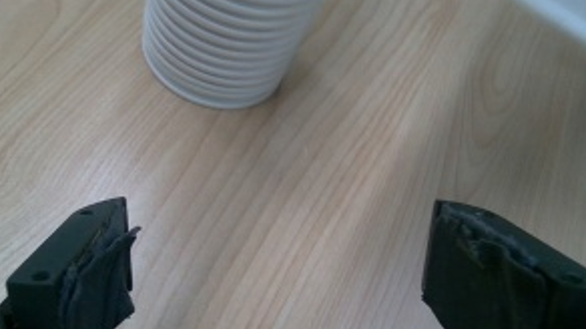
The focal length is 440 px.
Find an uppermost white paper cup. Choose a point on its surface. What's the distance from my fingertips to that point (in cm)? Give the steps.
Where the fingertips would meet: pixel (273, 228), depth ≈ 11.2 cm
Uppermost white paper cup: pixel (223, 27), depth ≈ 16.5 cm
Forward = object depth − fingertip depth = 16.5 − 11.2 = 5.3 cm
Right of the fingertips ≈ -1.4 cm
Down from the fingertips ≈ -7.6 cm
Straight-line distance = √(forward² + right² + down²) = √(5.3² + (-1.4)² + (-7.6)²) = 9.4 cm
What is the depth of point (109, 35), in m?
0.208
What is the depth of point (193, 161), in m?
0.190
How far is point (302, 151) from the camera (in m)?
0.207
